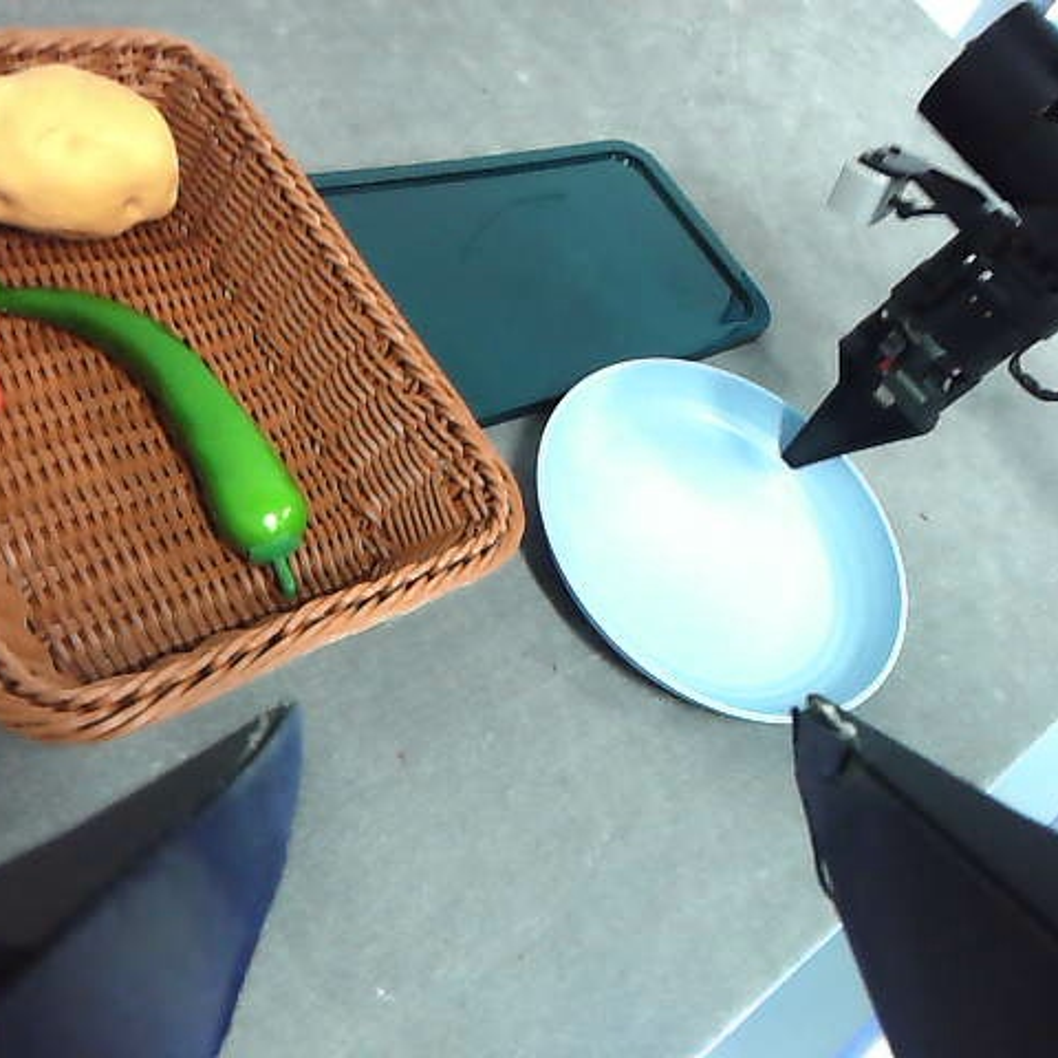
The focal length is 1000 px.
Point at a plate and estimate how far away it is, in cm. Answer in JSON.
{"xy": [713, 543], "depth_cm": 49.6}
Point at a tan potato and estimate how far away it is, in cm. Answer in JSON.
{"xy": [56, 150], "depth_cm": 39.1}
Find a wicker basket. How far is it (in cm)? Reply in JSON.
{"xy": [474, 530], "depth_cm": 37.5}
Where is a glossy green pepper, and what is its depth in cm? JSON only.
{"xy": [214, 422], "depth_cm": 37.3}
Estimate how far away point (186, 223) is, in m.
0.458
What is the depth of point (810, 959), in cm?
40.0
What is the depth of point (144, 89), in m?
0.451
